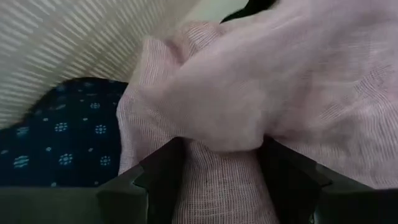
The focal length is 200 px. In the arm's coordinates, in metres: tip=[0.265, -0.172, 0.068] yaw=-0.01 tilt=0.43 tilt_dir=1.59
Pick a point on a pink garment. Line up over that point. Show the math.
Pink garment: at (211, 134)
Going straight down, the gripper lands at: (220, 147)
Error right in the image ~ -0.005 m
Error up in the image ~ 0.007 m
Image right, in the arm's axes = (cos(yaw), sin(yaw)) = (cos(-0.01), sin(-0.01)) = (1.000, -0.010)
Image up, in the arm's axes = (-sin(yaw), cos(yaw)) = (0.010, 1.000)
Move = error right * image right + error up * image up = -0.005 * (1.000, -0.010) + 0.007 * (0.010, 1.000) = (-0.005, 0.007) m
New position = tip + move = (0.265, -0.172) + (-0.005, 0.007) = (0.260, -0.165) m
Length of the move = sqrt((-0.005)**2 + 0.007**2) = 0.009 m
Lined up before the move (within 0.02 m)? 0.009 < 0.02, so yes
